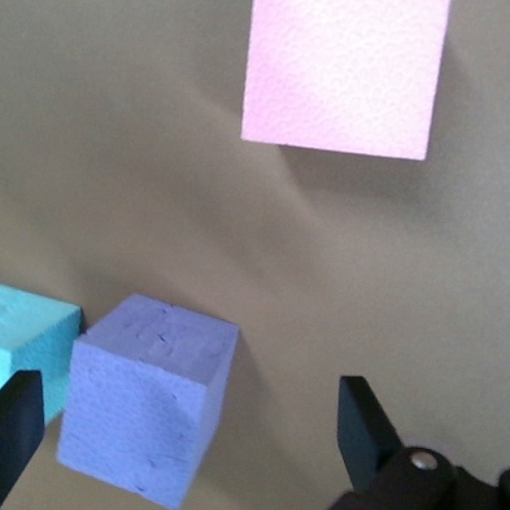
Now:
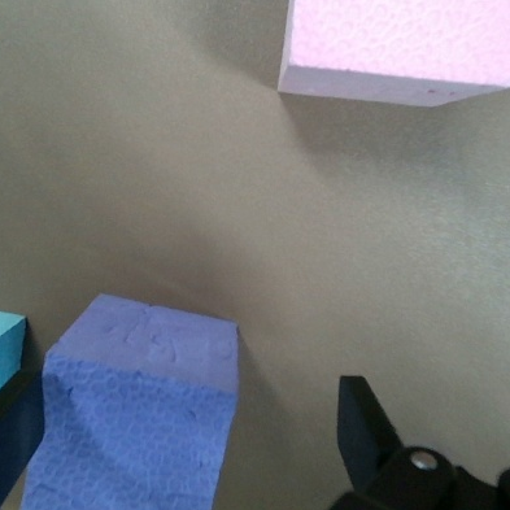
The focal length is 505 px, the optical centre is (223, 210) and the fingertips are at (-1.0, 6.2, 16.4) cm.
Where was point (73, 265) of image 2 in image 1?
[117, 269]
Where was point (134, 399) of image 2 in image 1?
[133, 381]
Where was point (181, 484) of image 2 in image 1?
[166, 447]
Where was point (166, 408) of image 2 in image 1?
[156, 391]
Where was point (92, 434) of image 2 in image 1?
[104, 402]
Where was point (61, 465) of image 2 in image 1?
[84, 421]
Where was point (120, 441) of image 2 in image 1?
[123, 410]
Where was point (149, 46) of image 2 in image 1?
[166, 99]
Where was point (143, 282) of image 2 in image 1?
[167, 286]
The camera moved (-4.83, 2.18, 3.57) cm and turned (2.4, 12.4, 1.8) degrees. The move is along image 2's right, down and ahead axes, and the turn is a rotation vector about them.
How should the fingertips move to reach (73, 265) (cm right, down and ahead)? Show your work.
Same point in image 1: (117, 269)
Lens distortion: small
Corrected for the turn = (117, 269) rotated by (-2.4, -12.4, -1.8) degrees = (-3, 301)
Shift in x = -3 - 73 = -76 px
Pixels from centre = -3 - 223 = -226 px
Depth = (focal length × move right - pixels from centre × move ahead) / shift = (505 × (-4.83) - (-226) × 3.57) / (-76) = (-2439.15 - (-806.82)) / (-76) = -1632.33 / (-76) = 21.5 cm
Right of the camera = (x - centre x) × depth / focal length = (73 - 223) × 21.5 / 505 = -6.4 cm
Down from the camera = (y - centre y) × depth / focal length = (265 - 210) × 21.5 / 505 = 2.3 cm
Offset = (right, down, depth) - fingertips = (-6.4, 2.3, 21.5) - (-1.0, 6.2, 16.4) = (-5.4, -3.9, 5.1) cm
Would the fingertips close on that exact spot? no
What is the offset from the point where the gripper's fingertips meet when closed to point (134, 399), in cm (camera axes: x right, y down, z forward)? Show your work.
Same point in image 1: (133, 381)
Lens distortion: small
Corrected for the turn = (133, 381) rotated by (-2.4, -12.4, -1.8) degrees = (18, 422)
Shift in x = 18 - 134 = -116 px
Pixels from centre = 18 - 223 = -205 px
Depth = (focal length × move right - pixels from centre × move ahead) / shift = (505 × (-4.83) - (-205) × 3.57) / (-116) = (-2439.15 - (-731.85)) / (-116) = -1707.3 / (-116) = 14.7 cm
Right of the camera = (x - centre x) × depth / focal length = (134 - 223) × 14.7 / 505 = -2.6 cm
Down from the camera = (y - centre y) × depth / focal length = (399 - 210) × 14.7 / 505 = 5.5 cm
Offset = (right, down, depth) - fingertips = (-2.6, 5.5, 14.7) - (-1.0, 6.2, 16.4) = (-1.6, -0.7, -1.7) cm
Would the fingertips close on that exact spot? yes
